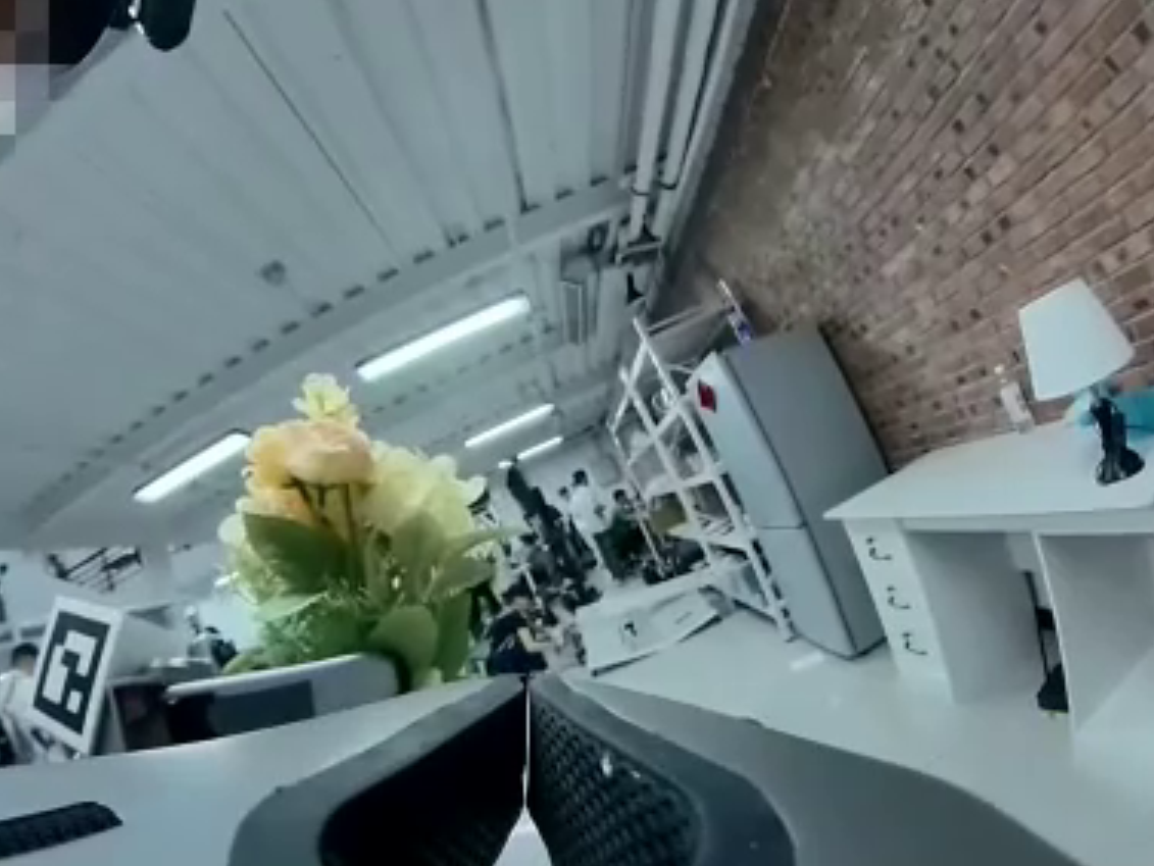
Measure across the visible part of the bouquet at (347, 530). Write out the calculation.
Physical size ≈ 12.7 cm
Opposite edges: (232, 516), (499, 550)
Size in pixels = √((499 - 232)² + (550 - 516)²) = 269 px
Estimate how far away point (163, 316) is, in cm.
205.7
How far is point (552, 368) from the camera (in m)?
4.44
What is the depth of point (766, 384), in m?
1.86
